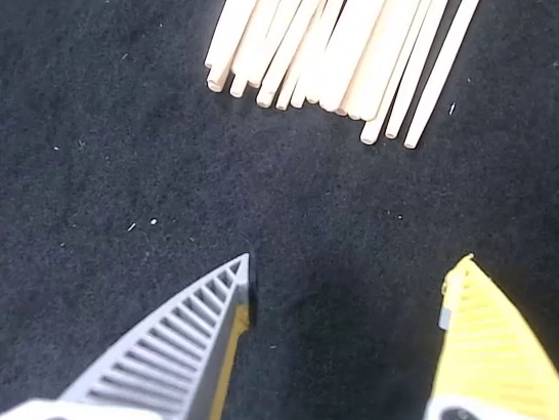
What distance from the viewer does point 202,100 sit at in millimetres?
173

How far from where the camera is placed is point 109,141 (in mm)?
173

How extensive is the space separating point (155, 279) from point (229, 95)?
7.1 cm

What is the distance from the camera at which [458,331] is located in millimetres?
111

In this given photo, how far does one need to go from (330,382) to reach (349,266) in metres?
0.036

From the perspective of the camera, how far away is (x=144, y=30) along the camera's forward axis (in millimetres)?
185

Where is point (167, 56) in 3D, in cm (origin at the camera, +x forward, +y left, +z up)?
(18.0, 4.4, 6.0)

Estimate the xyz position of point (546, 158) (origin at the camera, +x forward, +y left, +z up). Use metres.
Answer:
(0.154, -0.088, 0.017)

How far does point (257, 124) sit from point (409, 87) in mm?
55

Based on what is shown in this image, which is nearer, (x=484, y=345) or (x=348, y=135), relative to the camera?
(x=484, y=345)

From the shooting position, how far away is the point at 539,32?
16.6cm

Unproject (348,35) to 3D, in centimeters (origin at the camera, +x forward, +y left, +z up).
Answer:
(16.5, -2.5, 6.2)

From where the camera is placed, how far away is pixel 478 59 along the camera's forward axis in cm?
16.5

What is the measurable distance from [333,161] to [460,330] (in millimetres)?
72

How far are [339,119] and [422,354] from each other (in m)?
0.082

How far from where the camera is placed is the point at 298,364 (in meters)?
0.146

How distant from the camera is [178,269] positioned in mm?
157

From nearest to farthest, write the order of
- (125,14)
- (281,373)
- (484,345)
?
1. (484,345)
2. (281,373)
3. (125,14)

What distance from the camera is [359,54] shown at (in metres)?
0.163

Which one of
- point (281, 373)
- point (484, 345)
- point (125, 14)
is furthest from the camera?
point (125, 14)

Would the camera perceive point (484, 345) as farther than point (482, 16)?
No
